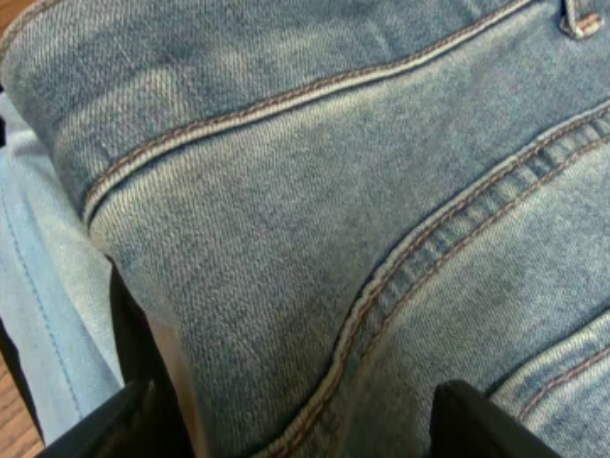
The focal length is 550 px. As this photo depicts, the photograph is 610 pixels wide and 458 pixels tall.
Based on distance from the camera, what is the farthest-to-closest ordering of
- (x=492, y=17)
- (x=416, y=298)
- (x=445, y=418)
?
(x=492, y=17) > (x=416, y=298) > (x=445, y=418)

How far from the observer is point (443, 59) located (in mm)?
134

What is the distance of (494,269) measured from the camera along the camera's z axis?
0.400ft

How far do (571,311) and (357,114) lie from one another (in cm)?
6.5

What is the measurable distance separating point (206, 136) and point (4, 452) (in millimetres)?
114

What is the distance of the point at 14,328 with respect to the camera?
0.499 feet

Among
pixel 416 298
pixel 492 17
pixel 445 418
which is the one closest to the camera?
pixel 445 418

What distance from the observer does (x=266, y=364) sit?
0.345 ft

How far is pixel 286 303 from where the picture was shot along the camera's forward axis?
10.9 centimetres

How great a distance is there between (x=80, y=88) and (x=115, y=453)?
0.063 metres

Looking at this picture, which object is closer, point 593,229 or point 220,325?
point 220,325

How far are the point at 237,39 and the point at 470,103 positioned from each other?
59 millimetres

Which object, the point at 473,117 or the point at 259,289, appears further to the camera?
the point at 473,117

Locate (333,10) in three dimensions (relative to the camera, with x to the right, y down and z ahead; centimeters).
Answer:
(0.7, -5.1, 12.6)

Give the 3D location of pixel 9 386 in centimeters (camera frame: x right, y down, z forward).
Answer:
(-8.6, 4.6, 16.0)

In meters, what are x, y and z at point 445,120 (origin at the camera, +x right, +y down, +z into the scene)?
(0.033, -0.026, 0.130)

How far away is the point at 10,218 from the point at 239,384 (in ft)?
0.302

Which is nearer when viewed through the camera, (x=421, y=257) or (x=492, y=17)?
(x=421, y=257)

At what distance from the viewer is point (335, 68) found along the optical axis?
122 millimetres

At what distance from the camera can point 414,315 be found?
0.382 feet

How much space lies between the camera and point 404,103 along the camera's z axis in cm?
12.7

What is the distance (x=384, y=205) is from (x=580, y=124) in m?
0.059

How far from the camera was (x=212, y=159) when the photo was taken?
0.349 feet
